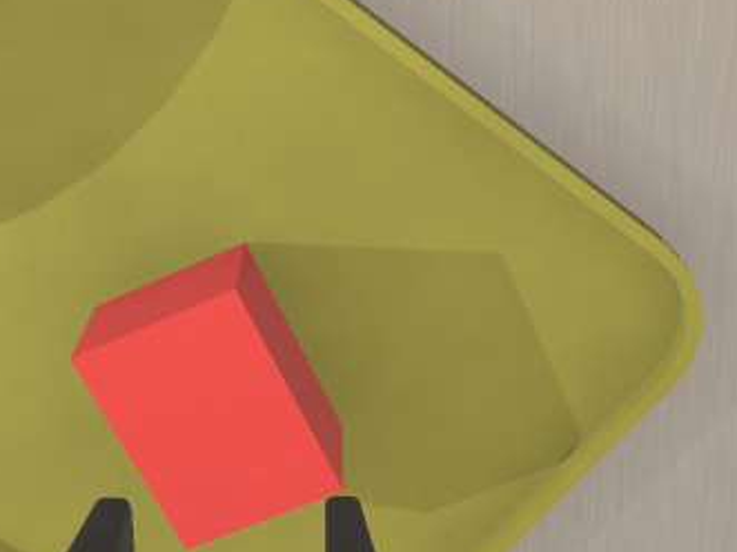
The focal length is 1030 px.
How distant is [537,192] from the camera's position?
22.9 centimetres

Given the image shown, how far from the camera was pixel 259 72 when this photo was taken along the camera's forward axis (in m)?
0.216

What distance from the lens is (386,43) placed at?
20.7cm

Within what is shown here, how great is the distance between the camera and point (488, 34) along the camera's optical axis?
0.712ft

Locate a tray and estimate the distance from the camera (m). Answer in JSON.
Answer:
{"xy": [121, 159], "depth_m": 0.223}

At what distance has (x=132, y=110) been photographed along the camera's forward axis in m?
0.218

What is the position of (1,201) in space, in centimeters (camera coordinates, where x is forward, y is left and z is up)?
(22.6, 8.2, 1.7)

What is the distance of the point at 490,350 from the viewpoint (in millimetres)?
246

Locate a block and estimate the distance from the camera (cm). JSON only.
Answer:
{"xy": [212, 397], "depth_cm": 22.0}

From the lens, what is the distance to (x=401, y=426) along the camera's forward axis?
0.832 ft

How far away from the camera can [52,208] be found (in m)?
0.227
